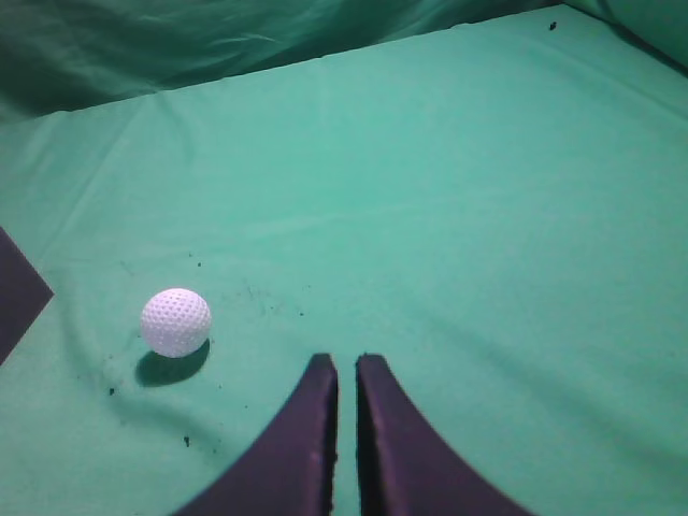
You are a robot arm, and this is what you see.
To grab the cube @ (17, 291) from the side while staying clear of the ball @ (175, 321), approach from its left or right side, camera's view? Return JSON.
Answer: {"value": "left"}
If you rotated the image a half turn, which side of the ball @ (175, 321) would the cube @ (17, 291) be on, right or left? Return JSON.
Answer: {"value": "right"}
